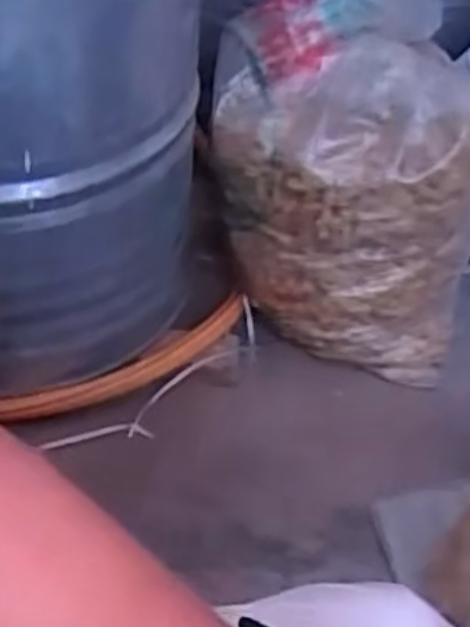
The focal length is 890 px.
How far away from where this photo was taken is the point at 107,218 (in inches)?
45.14

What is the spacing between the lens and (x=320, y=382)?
1.307 meters

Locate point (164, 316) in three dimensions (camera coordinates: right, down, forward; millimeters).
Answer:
(-105, 5, 1323)

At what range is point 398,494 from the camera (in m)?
1.143

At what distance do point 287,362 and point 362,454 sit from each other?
0.201 meters

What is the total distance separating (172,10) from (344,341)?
0.523 meters

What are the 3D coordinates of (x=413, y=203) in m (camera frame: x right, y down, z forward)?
(0.226, -0.140, 1.146)

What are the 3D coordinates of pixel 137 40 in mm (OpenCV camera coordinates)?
(-113, -315, 1032)

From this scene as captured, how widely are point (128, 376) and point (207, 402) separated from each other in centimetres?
12.0

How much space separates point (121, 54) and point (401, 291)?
1.678 ft

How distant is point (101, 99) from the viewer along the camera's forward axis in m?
1.032

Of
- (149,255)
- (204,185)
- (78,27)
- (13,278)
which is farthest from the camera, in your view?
(204,185)

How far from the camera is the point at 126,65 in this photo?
3.397 feet

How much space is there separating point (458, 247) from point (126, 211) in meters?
0.472

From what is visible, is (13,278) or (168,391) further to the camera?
(168,391)

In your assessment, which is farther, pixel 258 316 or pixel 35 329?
pixel 258 316

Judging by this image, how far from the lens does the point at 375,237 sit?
118.6 centimetres

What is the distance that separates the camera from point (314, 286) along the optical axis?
4.146 feet

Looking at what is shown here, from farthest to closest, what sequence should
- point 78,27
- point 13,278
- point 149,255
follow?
point 149,255, point 13,278, point 78,27

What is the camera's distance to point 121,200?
1.151 meters

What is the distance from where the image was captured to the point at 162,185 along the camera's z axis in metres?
1.225

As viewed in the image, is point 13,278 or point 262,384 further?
point 262,384

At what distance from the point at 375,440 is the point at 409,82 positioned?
46.6 centimetres
